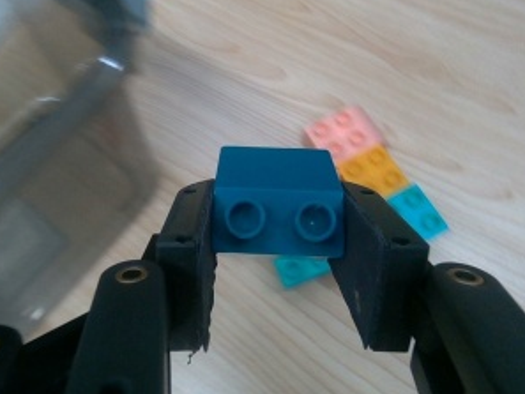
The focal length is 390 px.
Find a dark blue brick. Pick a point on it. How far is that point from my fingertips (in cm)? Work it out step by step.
Where the fingertips would meet: pixel (266, 217), depth ≈ 11.2 cm
Dark blue brick: pixel (276, 216), depth ≈ 9.6 cm
Ahead = object depth - fingertip depth = 9.6 - 11.2 = -1.6 cm
Right of the fingertips ≈ 0.1 cm
Down from the fingertips ≈ -0.1 cm
Total distance = √(ahead² + right² + down²) = √((-1.6)² + 0.1² + (-0.1)²) = 1.6 cm
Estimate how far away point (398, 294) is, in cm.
7.5
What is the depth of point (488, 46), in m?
0.277
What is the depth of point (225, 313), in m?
0.223
